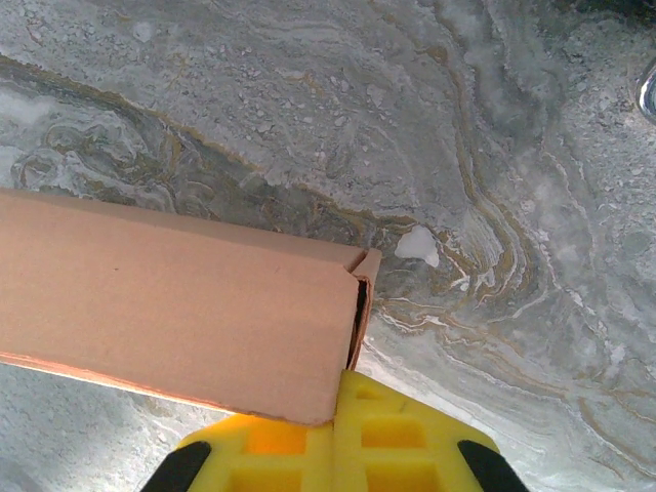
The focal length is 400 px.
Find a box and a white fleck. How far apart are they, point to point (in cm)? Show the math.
Box: at (208, 313), depth ~ 8.6 cm
White fleck: at (415, 243), depth ~ 19.5 cm
Offset in the image plane ~ 7.0 cm
Depth offset = 19.5 - 8.6 = 10.9 cm
Straight-line distance = sqrt(offset in the image plane**2 + depth offset**2) = sqrt(7.0**2 + 10.9**2) = 13.0 cm
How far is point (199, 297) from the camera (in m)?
0.089
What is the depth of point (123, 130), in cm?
21.1
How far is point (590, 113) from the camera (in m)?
0.180
